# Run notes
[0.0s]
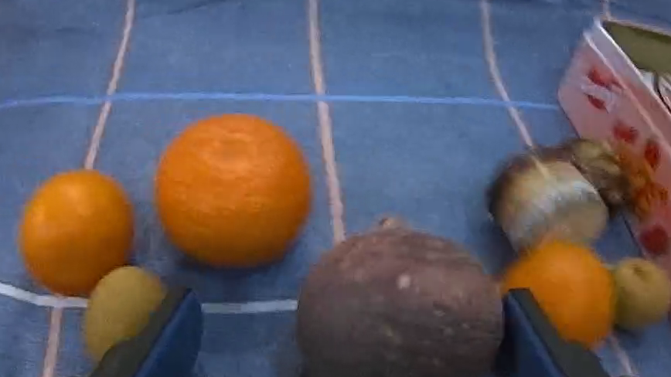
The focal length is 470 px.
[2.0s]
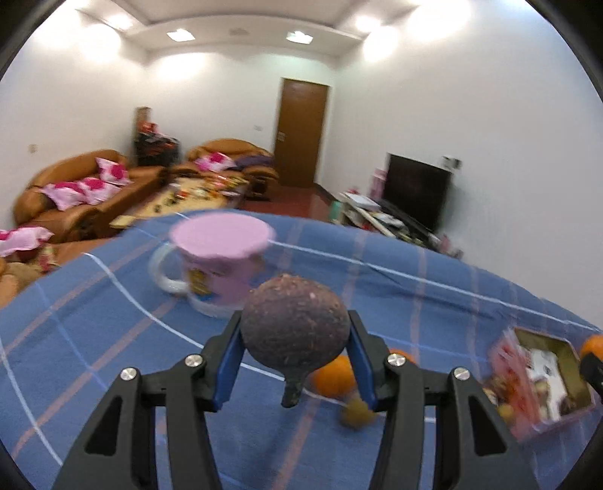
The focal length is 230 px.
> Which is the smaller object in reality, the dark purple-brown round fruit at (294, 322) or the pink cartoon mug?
the dark purple-brown round fruit
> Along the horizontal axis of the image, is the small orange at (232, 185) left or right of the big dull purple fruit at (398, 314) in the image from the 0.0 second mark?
left
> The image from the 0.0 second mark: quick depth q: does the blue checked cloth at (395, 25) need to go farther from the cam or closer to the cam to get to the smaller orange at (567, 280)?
closer
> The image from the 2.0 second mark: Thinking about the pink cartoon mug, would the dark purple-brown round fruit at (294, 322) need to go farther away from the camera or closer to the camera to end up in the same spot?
farther
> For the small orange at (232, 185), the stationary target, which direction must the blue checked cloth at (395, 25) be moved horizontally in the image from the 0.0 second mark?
left
